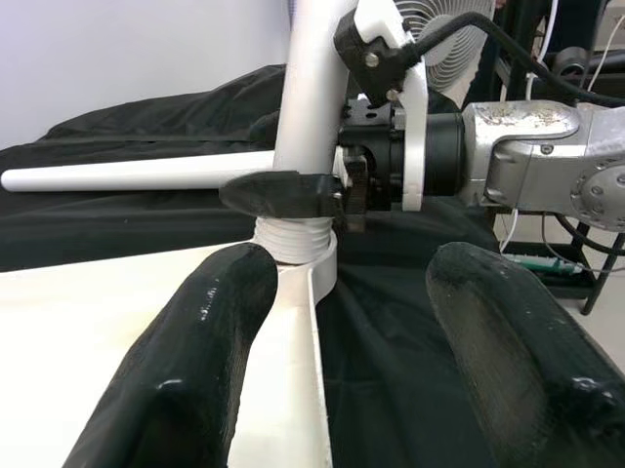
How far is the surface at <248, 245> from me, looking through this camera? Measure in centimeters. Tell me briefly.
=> Around 10.3cm.
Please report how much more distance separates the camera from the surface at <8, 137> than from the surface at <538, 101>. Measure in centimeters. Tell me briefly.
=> 31.2cm.
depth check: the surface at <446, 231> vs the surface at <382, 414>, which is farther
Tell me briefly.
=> Farther: the surface at <446, 231>
